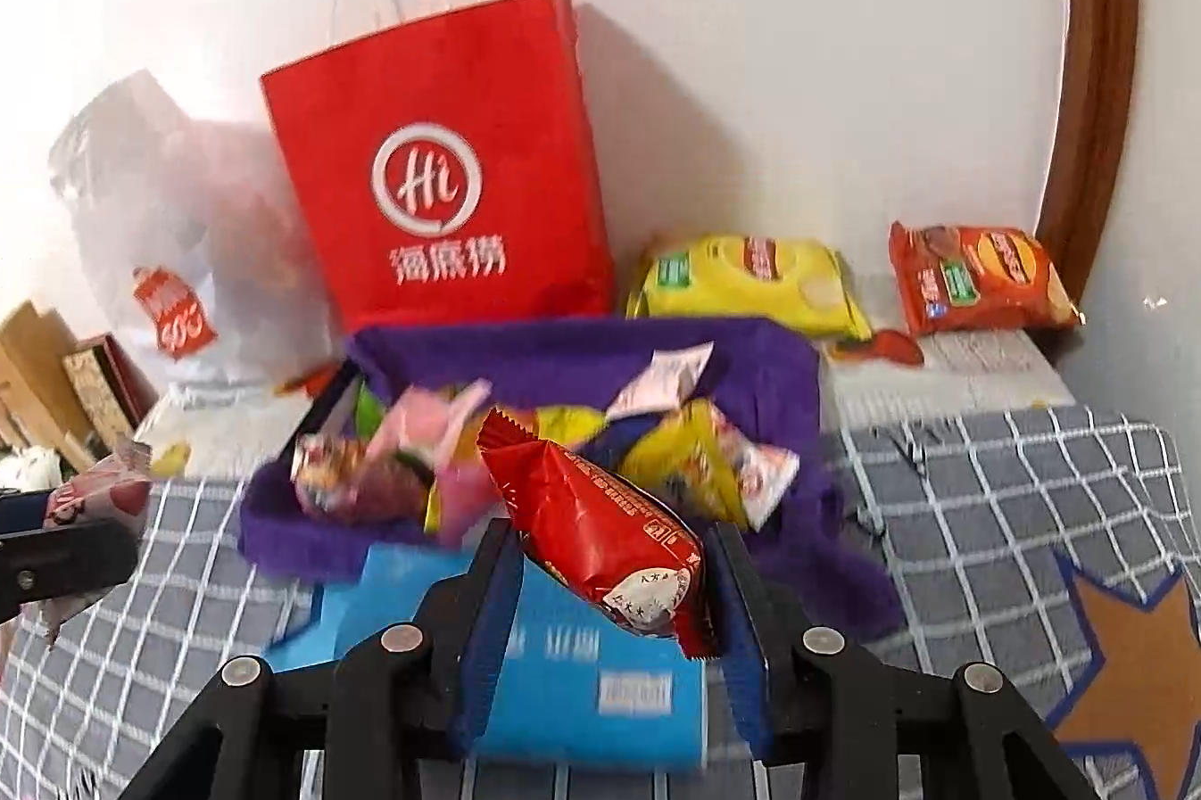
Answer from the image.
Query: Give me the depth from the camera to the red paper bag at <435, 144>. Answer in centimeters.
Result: 33.3 centimeters.
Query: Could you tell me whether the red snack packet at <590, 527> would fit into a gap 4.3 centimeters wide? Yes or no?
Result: Yes.
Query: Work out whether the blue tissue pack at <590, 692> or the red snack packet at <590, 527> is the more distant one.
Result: The blue tissue pack.
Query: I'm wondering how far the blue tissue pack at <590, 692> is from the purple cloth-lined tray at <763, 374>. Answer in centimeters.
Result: 24.4 centimeters.
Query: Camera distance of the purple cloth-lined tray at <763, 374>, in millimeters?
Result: 359 millimeters.
